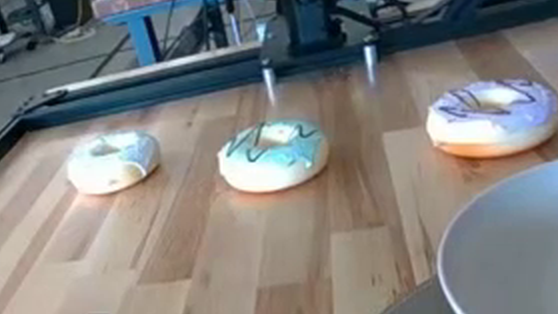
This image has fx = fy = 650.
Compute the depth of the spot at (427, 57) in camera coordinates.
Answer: Around 0.698 meters
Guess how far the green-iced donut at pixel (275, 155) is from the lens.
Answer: Around 0.498 meters
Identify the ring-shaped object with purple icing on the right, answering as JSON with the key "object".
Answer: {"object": "donut"}
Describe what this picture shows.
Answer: Three iced donuts sit spaced apart on a striped wooden surface, with part of a round, pale grey object at the lower right and dark metal equipment behind them.
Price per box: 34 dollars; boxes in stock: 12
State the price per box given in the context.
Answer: The price per box is 34 dollars.
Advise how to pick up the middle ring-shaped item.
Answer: Grip it gently by its outer sides so the icing isn't smudged or the ring squashed.
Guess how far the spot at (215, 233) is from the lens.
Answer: Around 0.458 meters
